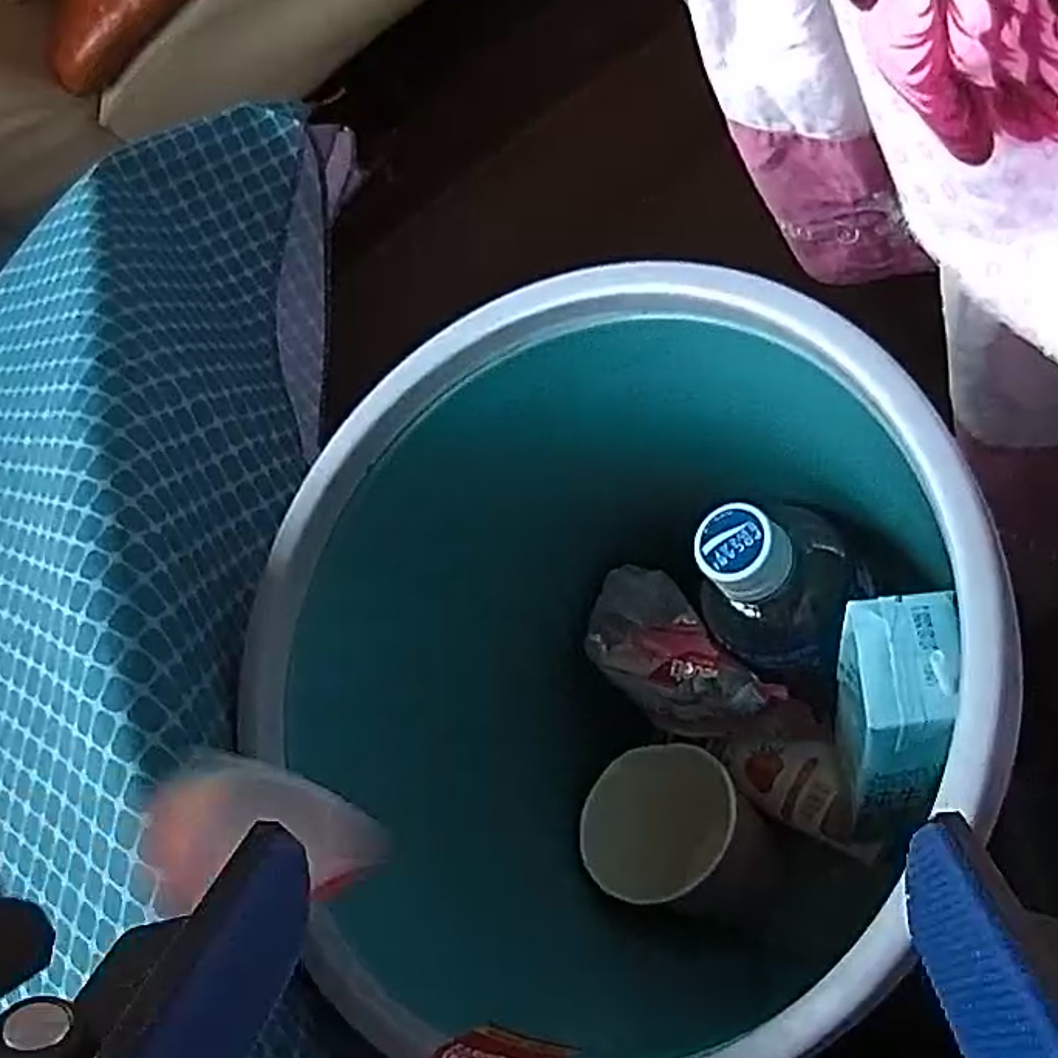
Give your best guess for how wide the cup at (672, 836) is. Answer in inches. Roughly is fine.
Just about 3in.
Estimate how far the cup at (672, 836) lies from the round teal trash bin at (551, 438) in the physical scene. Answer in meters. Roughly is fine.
They're about 0.17m apart.
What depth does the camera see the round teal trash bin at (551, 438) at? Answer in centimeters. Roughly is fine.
That's 33cm.
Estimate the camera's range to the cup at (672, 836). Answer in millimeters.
The depth is 391mm.
